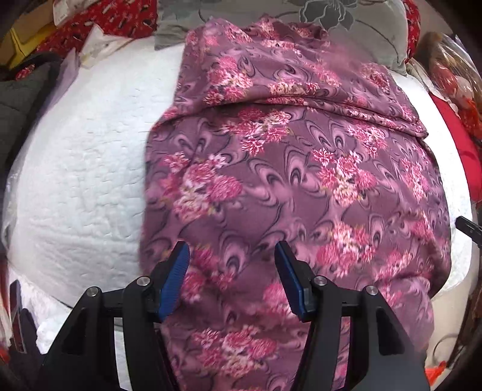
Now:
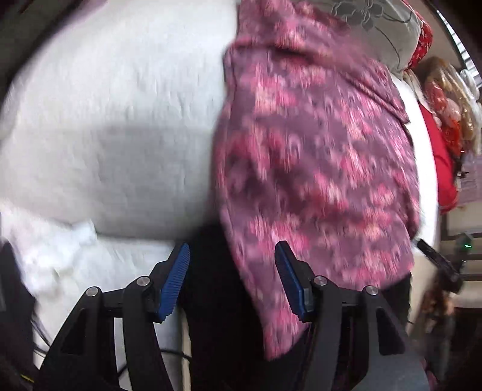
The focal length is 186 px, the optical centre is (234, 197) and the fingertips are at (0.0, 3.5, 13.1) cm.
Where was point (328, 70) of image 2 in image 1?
[295, 110]
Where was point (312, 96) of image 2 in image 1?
[269, 162]
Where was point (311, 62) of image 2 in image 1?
[269, 106]
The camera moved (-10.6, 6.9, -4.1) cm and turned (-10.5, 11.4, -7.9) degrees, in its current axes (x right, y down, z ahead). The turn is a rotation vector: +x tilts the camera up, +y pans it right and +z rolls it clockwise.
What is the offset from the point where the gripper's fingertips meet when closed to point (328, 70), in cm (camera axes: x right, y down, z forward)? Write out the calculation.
Match in image 1: (295, 110)
Lens distortion: too large to triangulate
Estimated depth ≈ 19.7 cm
Right of the camera ≈ 13.7 cm
Down from the camera ≈ -18.6 cm
From the fingertips = (right, down, depth) − fingertips = (13.7, -18.6, 19.7) − (0.0, 3.5, 13.1) = (13.7, -22.1, 6.6) cm
Between the fingers? no
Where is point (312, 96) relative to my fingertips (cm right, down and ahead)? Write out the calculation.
Match in image 1: (269, 162)
Lens distortion: too large to triangulate
Estimated depth ≈ 18.9 cm
Right of the camera ≈ 9.7 cm
Down from the camera ≈ -12.6 cm
From the fingertips = (right, down, depth) − fingertips = (9.7, -12.6, 18.9) − (0.0, 3.5, 13.1) = (9.7, -16.1, 5.8) cm
Between the fingers? no
